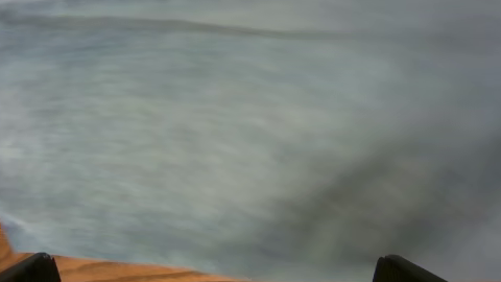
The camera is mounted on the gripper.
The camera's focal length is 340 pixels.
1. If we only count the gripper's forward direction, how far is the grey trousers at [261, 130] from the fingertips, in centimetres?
16.4
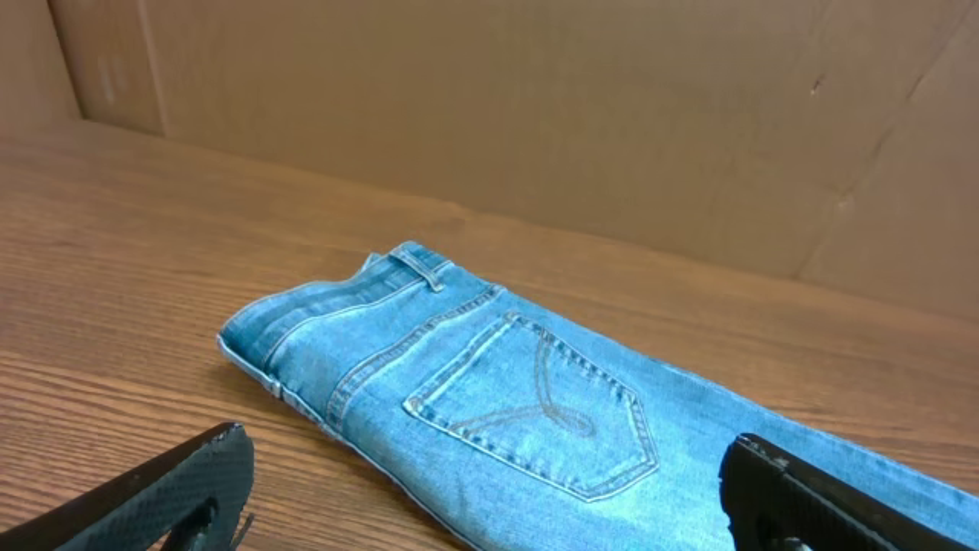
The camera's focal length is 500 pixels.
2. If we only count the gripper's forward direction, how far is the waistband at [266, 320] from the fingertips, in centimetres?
18.6
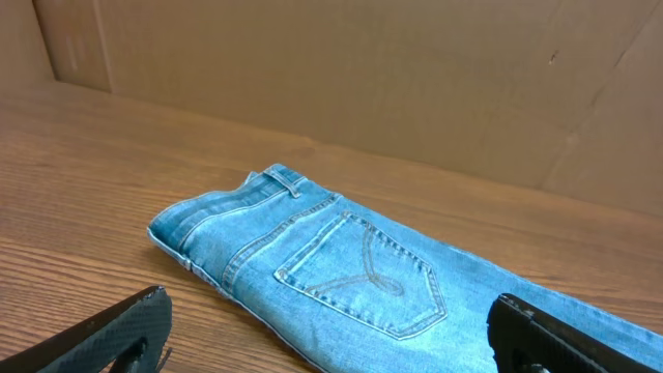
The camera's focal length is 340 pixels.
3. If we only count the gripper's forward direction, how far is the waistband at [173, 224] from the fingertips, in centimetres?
17.9
